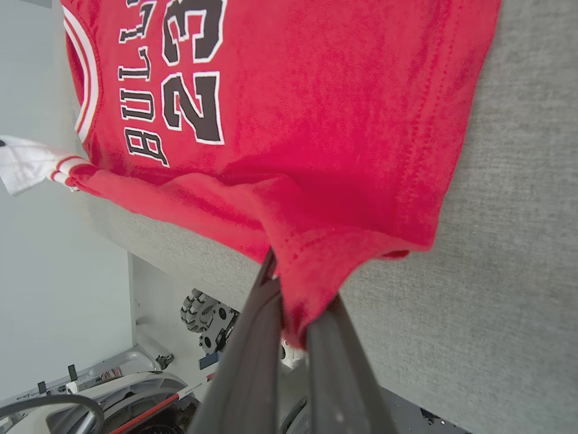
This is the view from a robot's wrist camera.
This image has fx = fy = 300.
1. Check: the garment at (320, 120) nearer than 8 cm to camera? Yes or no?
no
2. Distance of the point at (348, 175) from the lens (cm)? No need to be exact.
approx. 15 cm
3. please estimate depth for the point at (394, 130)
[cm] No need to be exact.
approx. 13 cm
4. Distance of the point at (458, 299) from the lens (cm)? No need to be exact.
approx. 12 cm
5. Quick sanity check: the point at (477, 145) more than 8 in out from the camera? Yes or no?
no
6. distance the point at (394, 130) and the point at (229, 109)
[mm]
approx. 104 mm
